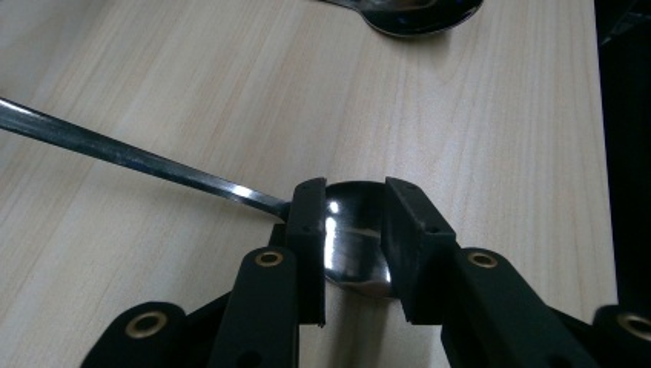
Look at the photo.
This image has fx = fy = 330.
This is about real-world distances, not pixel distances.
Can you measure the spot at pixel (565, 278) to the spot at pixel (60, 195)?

0.178 m

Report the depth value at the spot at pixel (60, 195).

0.115 m

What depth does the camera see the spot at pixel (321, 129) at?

0.130 m

